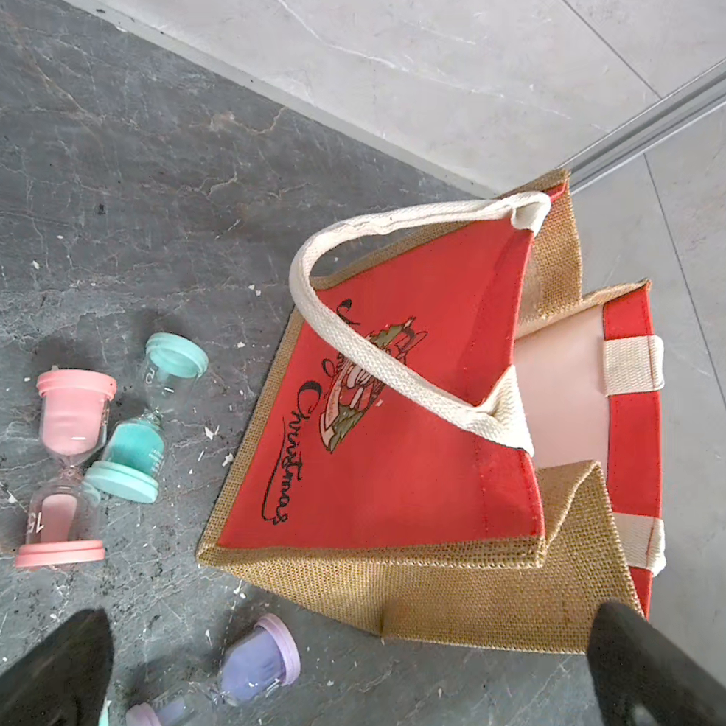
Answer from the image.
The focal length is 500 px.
[request] need width of the bag at (388,511)
Report lengths in centimeters. No need to be exact.
[reply] 29
[request] distance from camera to the bag at (388,511), in centimeters? No need to be exact.
[reply] 26
